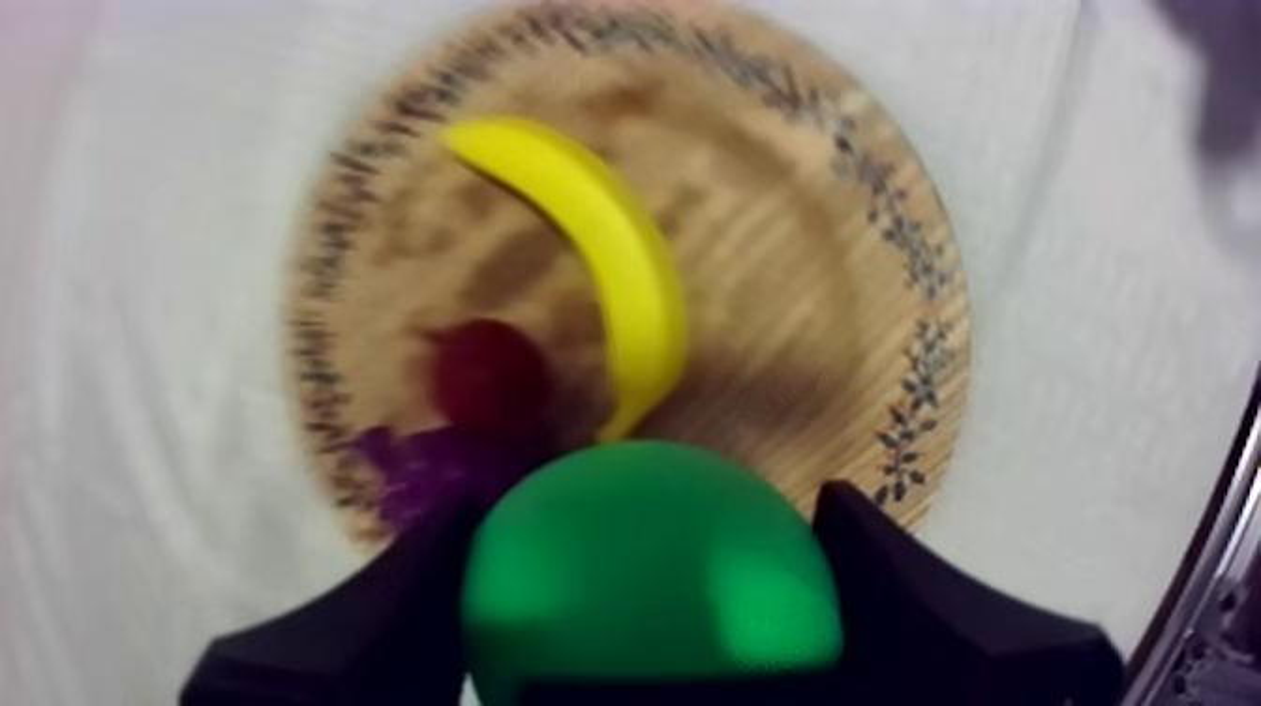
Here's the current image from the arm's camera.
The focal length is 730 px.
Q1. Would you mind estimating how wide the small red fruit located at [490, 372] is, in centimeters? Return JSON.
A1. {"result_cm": 5.2}

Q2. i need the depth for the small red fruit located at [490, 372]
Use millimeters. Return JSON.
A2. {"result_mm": 296}

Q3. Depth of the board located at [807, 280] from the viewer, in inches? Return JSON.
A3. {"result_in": 12.3}

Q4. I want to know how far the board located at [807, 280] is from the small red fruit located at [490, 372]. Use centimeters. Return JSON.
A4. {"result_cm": 14.2}

